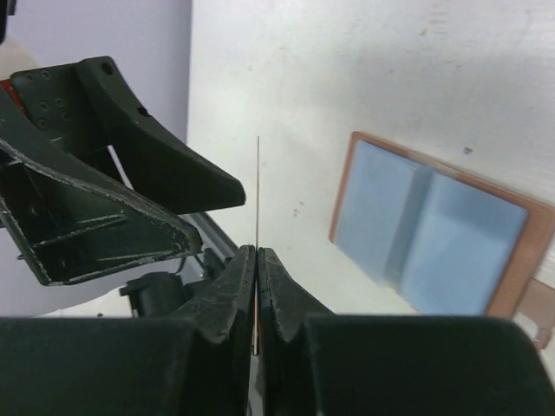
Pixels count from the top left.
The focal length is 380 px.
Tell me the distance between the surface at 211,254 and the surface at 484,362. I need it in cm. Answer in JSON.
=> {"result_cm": 58.1}
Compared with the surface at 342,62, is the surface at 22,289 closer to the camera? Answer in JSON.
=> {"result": false}
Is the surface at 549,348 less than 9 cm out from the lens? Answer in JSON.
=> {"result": false}
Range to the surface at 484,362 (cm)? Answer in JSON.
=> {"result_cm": 3.2}
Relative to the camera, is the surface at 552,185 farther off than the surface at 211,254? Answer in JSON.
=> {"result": false}
